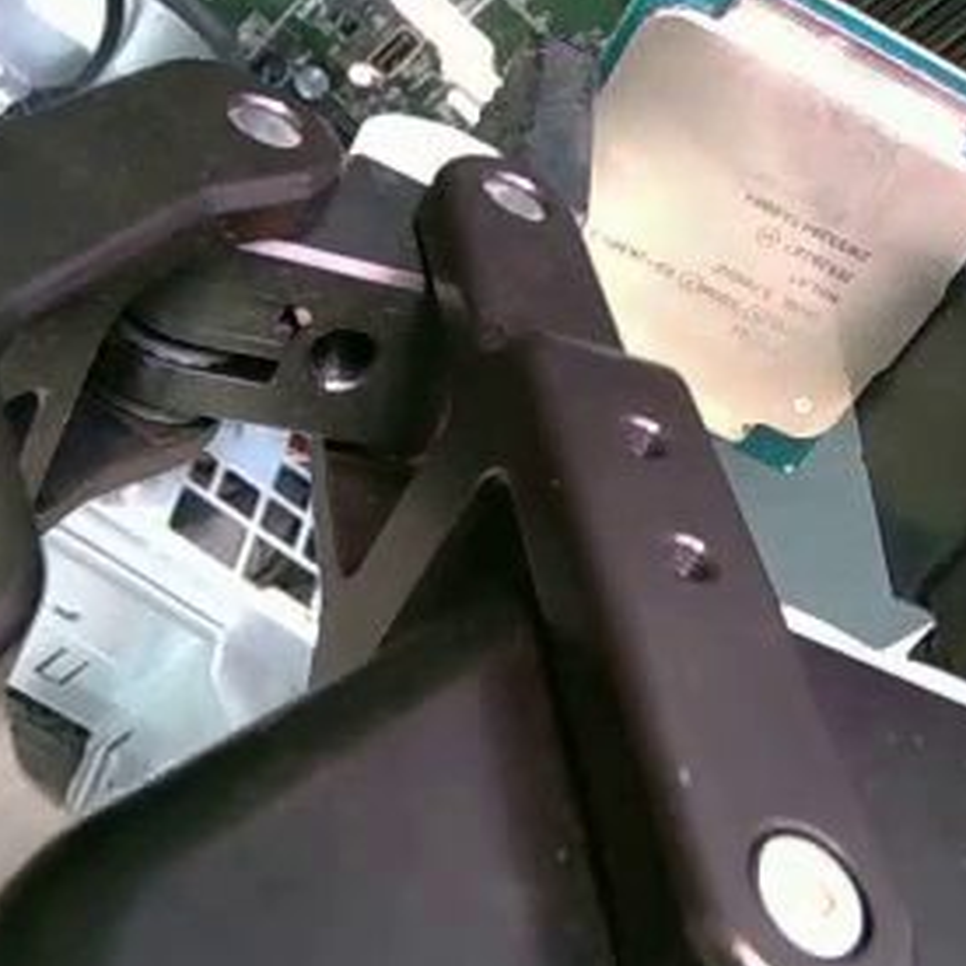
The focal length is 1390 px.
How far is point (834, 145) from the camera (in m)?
0.139
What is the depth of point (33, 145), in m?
0.089
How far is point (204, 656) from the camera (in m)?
0.329
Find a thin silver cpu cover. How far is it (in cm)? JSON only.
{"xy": [799, 173], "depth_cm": 14.1}
